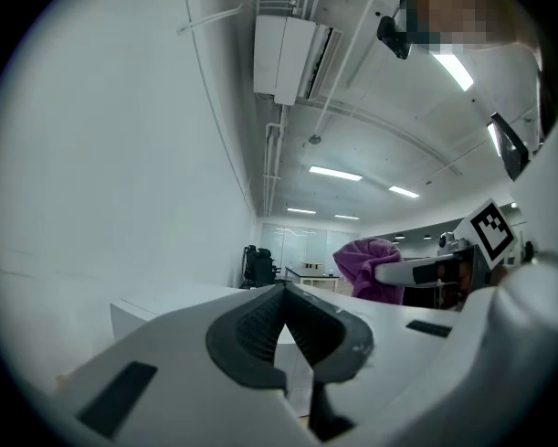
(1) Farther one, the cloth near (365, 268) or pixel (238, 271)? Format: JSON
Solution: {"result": "pixel (238, 271)"}
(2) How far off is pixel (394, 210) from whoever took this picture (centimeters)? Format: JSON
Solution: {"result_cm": 543.0}
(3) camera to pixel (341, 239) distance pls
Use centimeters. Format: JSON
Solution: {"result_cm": 548.5}
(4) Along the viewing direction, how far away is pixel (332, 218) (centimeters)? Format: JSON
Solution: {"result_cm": 562.9}
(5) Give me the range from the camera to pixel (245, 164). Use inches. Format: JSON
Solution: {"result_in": 94.2}
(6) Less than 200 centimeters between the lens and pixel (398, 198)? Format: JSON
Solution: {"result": false}
